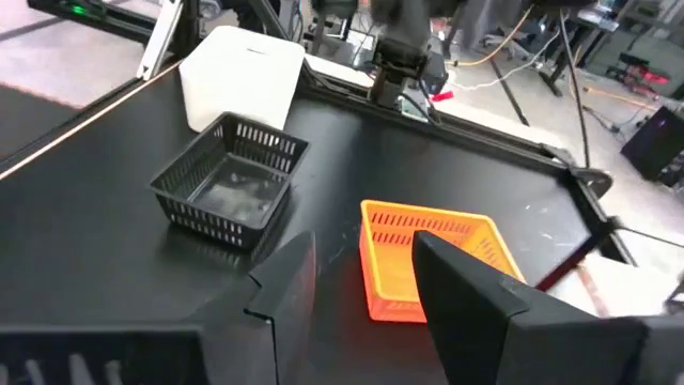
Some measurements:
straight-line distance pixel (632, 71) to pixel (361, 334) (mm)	4760
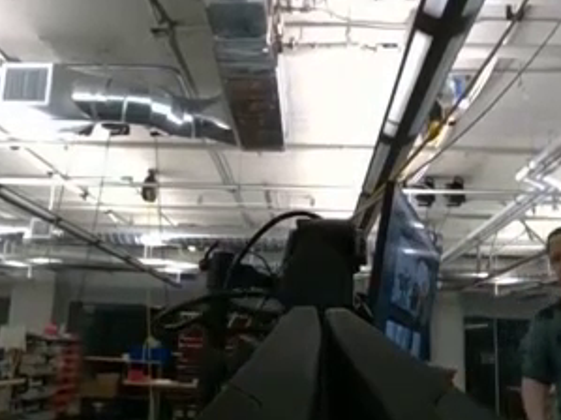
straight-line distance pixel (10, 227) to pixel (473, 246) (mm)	3909
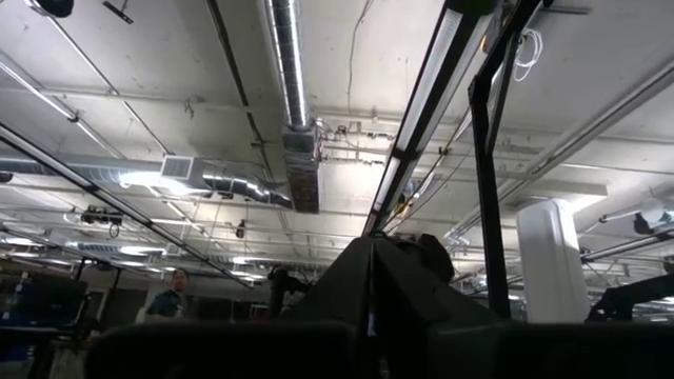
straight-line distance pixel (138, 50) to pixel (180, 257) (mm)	3484
